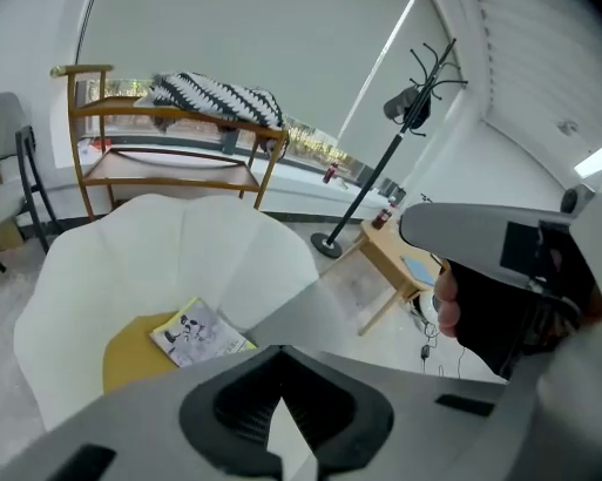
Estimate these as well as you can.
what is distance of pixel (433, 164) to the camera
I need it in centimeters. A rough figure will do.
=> ~232cm
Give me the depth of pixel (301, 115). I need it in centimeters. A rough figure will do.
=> ~115cm
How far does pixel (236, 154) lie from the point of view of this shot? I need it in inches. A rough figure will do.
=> ~45in
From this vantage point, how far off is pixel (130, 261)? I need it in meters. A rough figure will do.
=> ~0.35m
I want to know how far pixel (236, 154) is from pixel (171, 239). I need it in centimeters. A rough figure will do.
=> ~93cm
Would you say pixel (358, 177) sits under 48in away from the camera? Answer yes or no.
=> no
